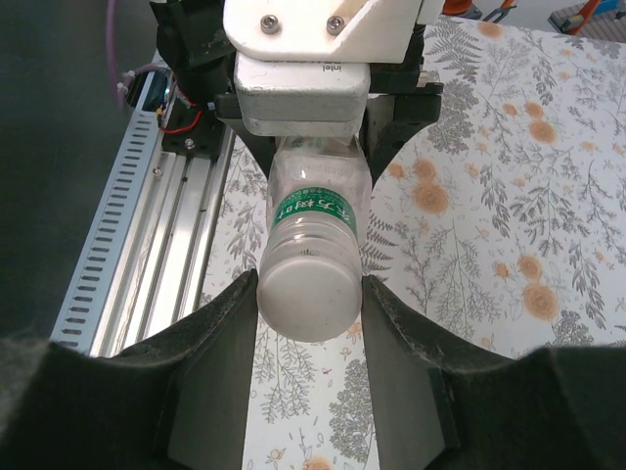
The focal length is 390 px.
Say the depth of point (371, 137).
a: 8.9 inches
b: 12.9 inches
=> a
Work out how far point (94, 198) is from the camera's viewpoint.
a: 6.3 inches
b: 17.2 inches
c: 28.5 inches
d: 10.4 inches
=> b
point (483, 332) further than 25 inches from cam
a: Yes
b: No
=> b
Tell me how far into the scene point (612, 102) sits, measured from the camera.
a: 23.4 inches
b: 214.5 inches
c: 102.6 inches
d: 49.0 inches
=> a
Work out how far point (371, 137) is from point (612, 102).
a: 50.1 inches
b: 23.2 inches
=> b
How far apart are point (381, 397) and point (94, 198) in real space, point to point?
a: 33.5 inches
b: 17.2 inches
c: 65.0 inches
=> b
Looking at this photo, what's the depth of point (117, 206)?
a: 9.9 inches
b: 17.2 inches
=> b
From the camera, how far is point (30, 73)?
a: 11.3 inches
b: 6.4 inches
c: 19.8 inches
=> c
